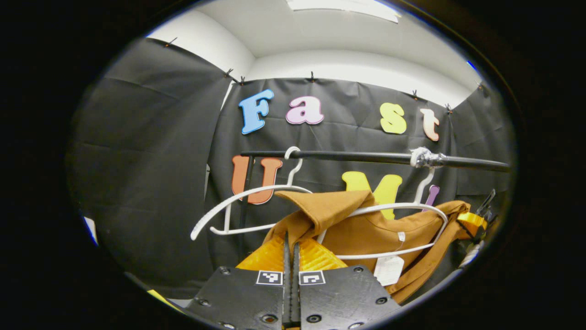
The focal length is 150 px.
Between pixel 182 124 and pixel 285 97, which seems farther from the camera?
pixel 285 97

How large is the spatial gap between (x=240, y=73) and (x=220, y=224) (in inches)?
69.37

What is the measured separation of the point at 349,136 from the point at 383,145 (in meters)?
0.188

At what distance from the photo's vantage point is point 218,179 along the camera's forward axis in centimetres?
81.8

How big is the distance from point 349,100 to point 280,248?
883 millimetres

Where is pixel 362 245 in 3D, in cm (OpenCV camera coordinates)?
(8.6, 11.4, 15.2)

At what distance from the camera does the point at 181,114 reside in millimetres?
566

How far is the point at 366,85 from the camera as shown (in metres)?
0.725

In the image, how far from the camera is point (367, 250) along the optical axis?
0.149 meters

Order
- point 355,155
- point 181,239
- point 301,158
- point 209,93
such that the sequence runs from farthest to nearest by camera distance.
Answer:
point 209,93 > point 181,239 > point 301,158 > point 355,155

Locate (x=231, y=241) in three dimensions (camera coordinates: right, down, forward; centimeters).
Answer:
(-41.7, 53.7, 78.1)

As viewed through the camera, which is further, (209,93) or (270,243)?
(209,93)

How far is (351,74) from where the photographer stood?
103.5 cm

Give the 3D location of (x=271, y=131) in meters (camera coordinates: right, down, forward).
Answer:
(-0.134, -0.227, 0.790)

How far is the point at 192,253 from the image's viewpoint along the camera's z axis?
1.905 ft

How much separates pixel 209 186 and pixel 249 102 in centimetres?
65.2

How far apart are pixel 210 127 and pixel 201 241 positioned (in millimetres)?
814

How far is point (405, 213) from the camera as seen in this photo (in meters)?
0.568

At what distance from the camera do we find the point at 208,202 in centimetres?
81.5

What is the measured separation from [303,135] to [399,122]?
0.565 metres

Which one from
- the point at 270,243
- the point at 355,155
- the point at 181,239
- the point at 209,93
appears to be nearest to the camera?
the point at 270,243

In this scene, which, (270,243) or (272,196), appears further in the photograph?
(272,196)

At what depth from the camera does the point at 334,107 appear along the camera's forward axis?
0.751m
